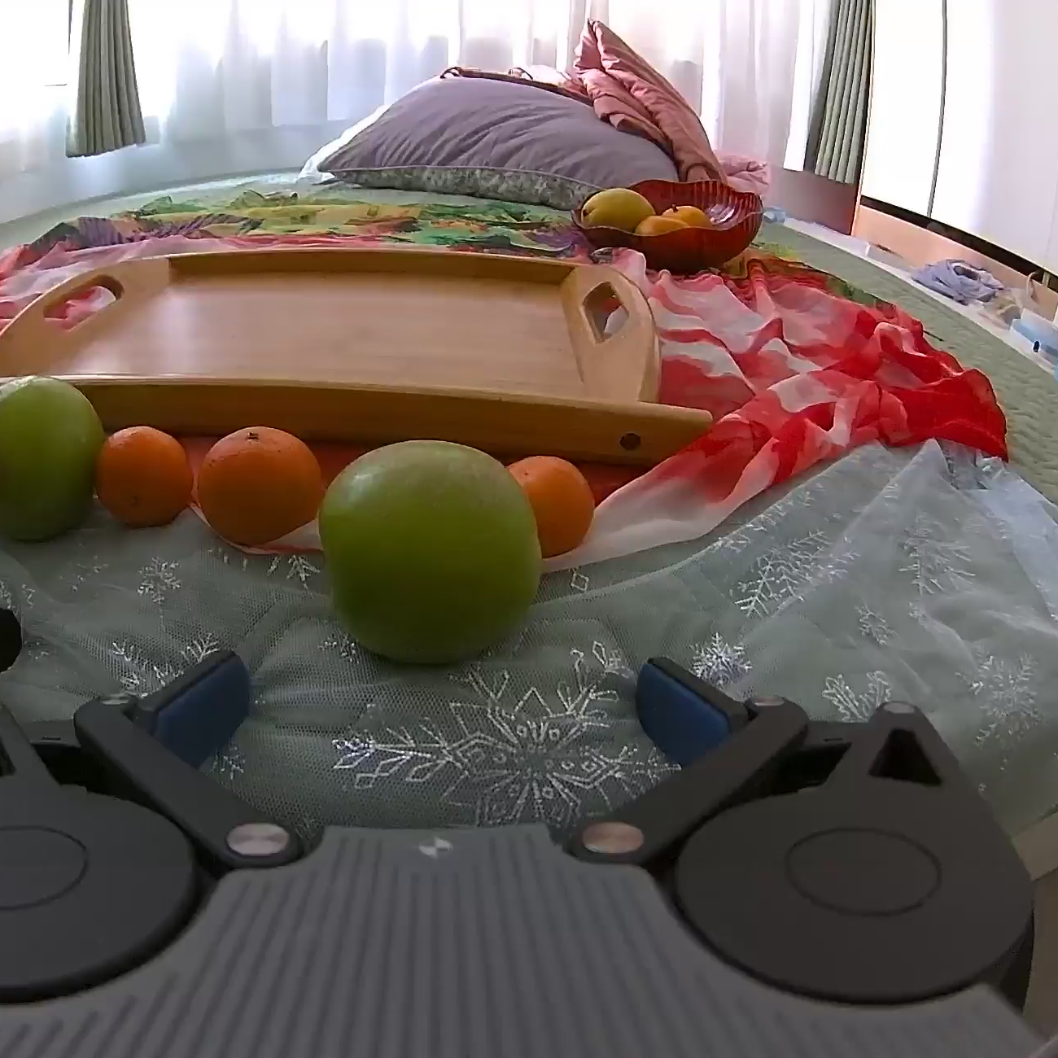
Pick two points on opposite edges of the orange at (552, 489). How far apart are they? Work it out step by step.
Physical size ≈ 3.0 cm
Edges: (539, 455), (576, 546)
Size in the image = √((576 − 539)² + (546 − 455)²) = 98 px
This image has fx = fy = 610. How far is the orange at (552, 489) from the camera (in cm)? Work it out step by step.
Distance from the camera = focal length × physical size ÷ size in the image = 610 × 3.0 ÷ 98 = 18.7 cm
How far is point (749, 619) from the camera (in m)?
0.158
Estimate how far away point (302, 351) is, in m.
0.296
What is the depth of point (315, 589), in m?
0.170
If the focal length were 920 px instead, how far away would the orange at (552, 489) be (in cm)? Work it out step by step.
Distance from the camera = focal length × physical size ÷ size in the image = 920 × 3.0 ÷ 98 = 28.2 cm
